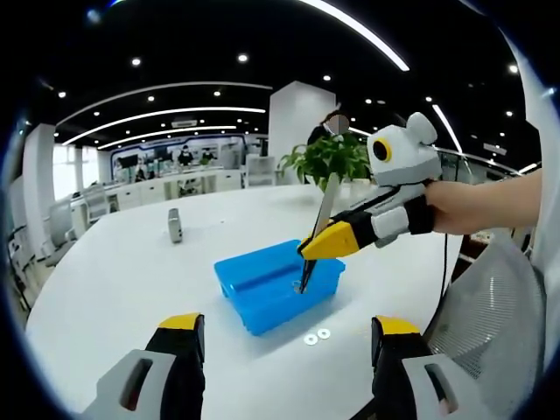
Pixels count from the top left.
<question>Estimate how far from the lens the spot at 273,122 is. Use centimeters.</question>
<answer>Around 337.5 cm.</answer>
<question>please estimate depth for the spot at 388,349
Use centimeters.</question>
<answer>Around 6.4 cm.</answer>
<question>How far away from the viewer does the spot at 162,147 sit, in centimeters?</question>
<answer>Around 403.0 cm.</answer>
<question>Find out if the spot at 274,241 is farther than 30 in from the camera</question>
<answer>No.</answer>
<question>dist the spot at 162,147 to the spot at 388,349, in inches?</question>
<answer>Around 235.3 in.</answer>
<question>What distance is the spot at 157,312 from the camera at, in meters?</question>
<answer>Around 0.207 m.</answer>
